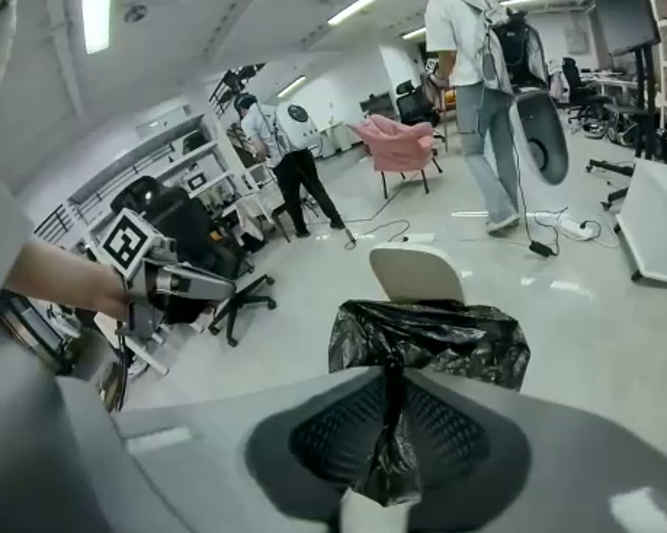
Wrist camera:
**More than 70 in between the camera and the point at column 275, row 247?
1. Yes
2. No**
1

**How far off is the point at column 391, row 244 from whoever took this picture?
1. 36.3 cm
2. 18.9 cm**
1

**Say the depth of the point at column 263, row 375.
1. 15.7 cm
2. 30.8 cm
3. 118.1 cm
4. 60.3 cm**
3

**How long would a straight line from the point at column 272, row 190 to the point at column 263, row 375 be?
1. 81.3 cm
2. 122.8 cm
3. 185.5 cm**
3

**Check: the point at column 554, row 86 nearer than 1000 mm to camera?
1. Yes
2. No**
2

